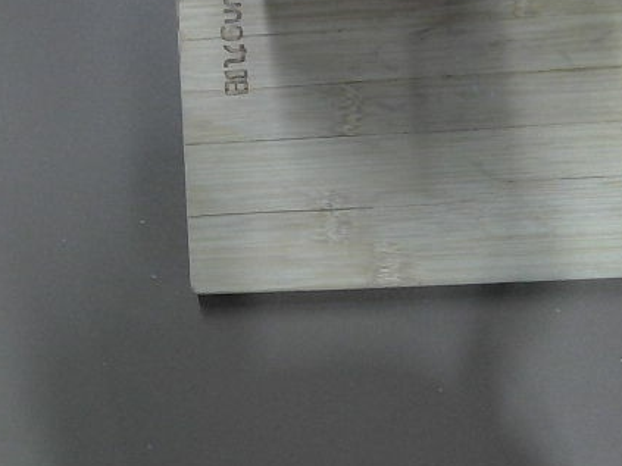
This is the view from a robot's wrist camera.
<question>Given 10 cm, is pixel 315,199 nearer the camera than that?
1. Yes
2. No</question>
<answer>2. No</answer>
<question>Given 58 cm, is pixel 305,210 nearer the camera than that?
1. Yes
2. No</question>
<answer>1. Yes</answer>
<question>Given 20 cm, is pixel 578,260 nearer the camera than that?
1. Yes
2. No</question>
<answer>2. No</answer>
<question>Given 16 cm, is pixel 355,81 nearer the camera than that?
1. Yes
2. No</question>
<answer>2. No</answer>
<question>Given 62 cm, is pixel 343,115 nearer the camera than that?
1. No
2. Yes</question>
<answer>2. Yes</answer>
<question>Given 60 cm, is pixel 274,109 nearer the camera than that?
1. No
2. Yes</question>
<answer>2. Yes</answer>
